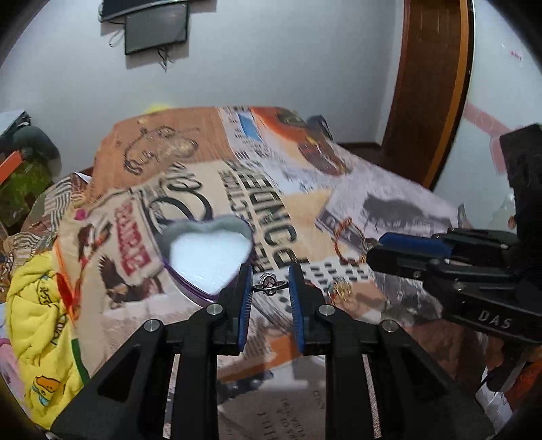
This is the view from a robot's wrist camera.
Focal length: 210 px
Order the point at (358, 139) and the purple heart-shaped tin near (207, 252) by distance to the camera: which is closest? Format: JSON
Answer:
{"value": "purple heart-shaped tin near (207, 252)"}
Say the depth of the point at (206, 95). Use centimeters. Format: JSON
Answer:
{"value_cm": 116.5}
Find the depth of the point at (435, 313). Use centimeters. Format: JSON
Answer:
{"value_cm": 17.5}
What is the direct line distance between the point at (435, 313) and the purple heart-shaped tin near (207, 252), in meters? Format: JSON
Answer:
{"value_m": 0.281}
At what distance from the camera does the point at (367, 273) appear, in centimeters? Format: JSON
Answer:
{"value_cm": 23.6}
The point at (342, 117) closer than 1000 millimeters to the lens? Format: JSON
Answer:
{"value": false}
